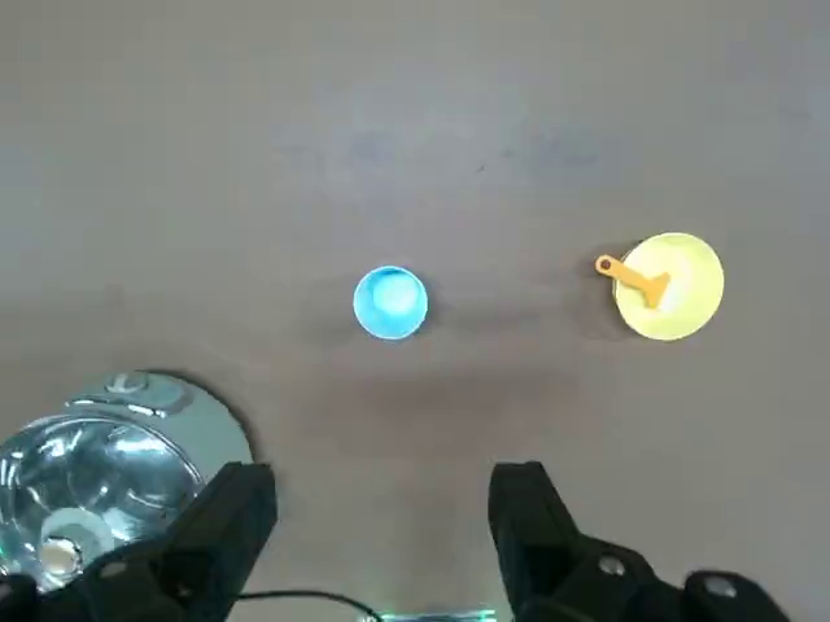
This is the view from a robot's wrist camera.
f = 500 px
Determine the distance from the blue IKEA cup seen at column 388, row 302 to the orange spatula seen at column 632, row 276. (Unit: centimeters) Reply in plain English.
A straight line from the blue IKEA cup seen at column 388, row 302 to the orange spatula seen at column 632, row 276 would be 27.7 cm long.
Would the blue IKEA cup seen at column 388, row 302 make it through a 10 cm-wide passage?
yep
Kindly provide the distance between the yellow bowl seen at column 682, row 305 and the desk seen at column 415, row 117. (Unit: centimeters) Reply in plain English.
The Euclidean distance from the yellow bowl seen at column 682, row 305 to the desk seen at column 415, row 117 measures 37.9 cm.
